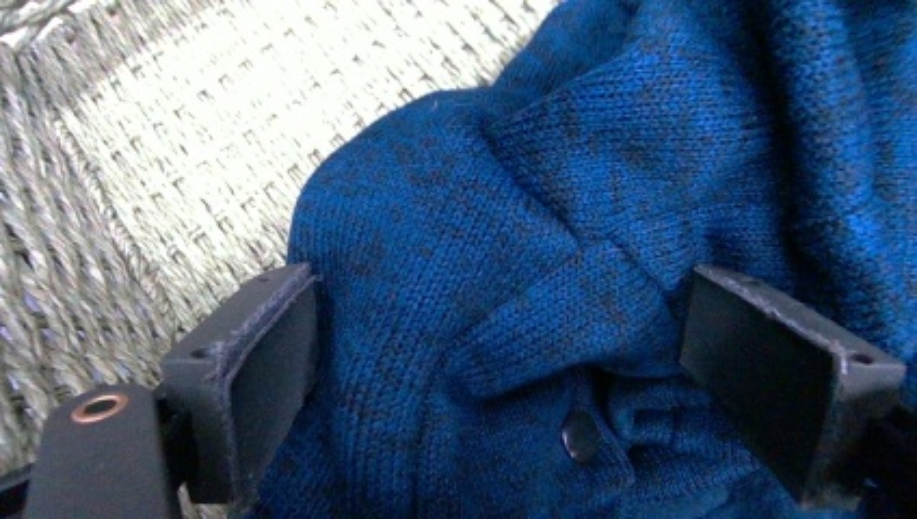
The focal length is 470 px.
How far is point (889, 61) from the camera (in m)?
0.094
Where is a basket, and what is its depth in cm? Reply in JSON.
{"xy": [139, 163], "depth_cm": 18.9}
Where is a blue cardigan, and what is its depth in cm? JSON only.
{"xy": [520, 195], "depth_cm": 8.9}
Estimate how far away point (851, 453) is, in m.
0.065
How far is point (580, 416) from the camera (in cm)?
10.0
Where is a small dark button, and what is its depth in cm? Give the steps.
Position in the image: (582, 433)
Edge pixels: (581, 411), (581, 461)
Size in the image = 461 − 411 = 50 px
True size ≈ 1.0 cm
Distance = focal length × true size / size in the image = 470 × 1.0 / 50 = 9.4 cm
